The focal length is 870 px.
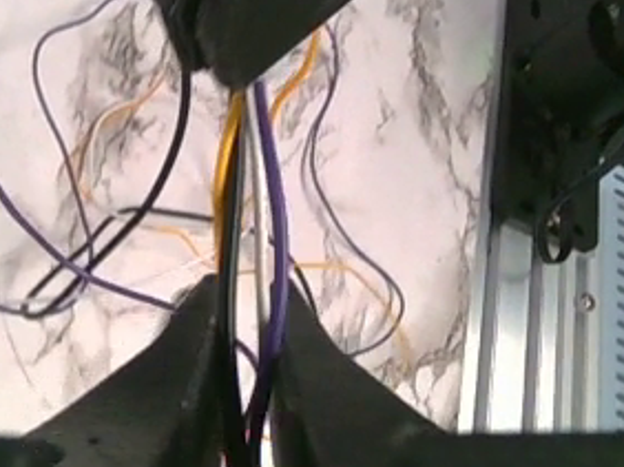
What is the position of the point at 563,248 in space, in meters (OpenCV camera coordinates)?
(0.139, 0.008, 0.493)

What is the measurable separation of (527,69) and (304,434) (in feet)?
1.545

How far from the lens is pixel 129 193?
388mm

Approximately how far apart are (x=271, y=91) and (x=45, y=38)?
11.6 centimetres

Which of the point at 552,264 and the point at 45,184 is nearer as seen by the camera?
the point at 45,184

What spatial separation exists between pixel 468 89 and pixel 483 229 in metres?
0.087

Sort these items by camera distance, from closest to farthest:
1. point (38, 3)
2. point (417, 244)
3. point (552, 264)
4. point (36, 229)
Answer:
point (36, 229) < point (38, 3) < point (417, 244) < point (552, 264)

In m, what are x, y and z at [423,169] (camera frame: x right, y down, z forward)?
(0.060, -0.035, 0.474)

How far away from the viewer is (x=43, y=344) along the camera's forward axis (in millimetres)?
348

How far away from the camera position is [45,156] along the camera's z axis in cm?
37.5

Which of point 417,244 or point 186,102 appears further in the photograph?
point 417,244

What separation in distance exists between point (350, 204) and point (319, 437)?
36.5 centimetres

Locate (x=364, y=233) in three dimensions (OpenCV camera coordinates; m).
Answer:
(0.026, 0.000, 0.442)

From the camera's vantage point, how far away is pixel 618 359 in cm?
49.7

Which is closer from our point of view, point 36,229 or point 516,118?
point 36,229

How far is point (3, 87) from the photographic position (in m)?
0.375

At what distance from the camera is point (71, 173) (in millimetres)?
378

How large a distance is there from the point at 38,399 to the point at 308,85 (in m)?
0.213

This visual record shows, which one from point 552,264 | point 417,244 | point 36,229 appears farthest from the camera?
point 552,264

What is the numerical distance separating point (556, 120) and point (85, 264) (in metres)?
0.295

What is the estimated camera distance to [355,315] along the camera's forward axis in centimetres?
42.3

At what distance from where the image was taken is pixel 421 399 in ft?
1.394

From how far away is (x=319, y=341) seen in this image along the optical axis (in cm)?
11.3
